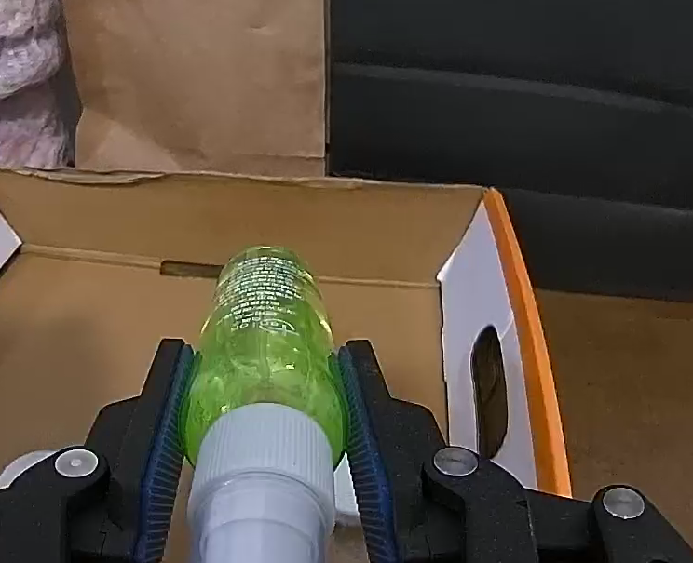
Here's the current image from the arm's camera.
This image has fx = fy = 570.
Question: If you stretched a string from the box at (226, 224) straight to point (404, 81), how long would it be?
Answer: 0.128 m.

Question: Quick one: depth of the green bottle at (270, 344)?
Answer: 0.106 m.

